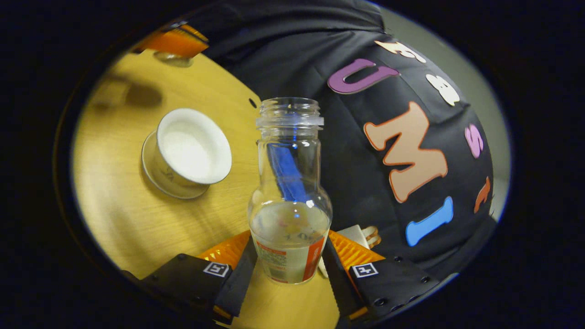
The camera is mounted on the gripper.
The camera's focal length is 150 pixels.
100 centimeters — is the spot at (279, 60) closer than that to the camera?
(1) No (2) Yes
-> (2)
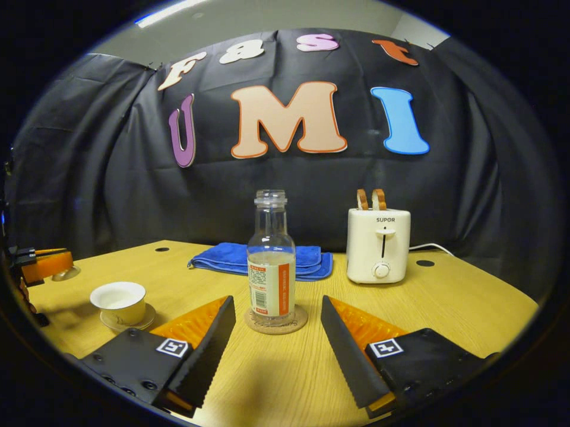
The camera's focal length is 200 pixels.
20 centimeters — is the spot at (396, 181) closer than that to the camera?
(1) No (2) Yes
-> (1)
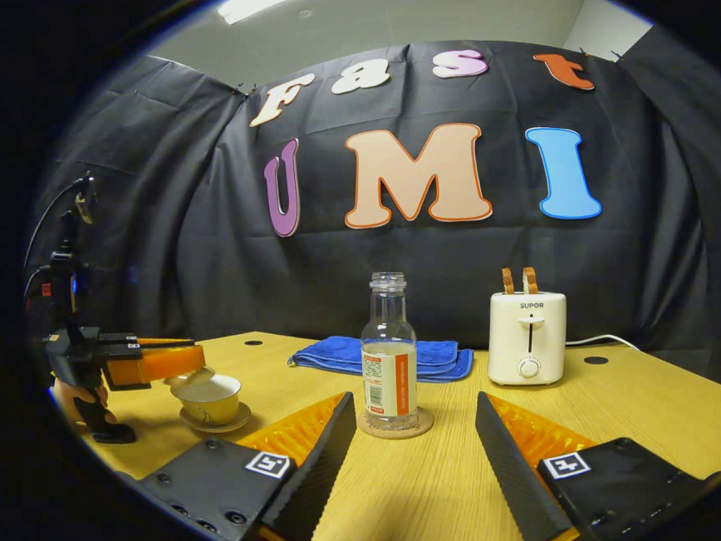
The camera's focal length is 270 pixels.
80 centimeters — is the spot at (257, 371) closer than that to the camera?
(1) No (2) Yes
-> (2)
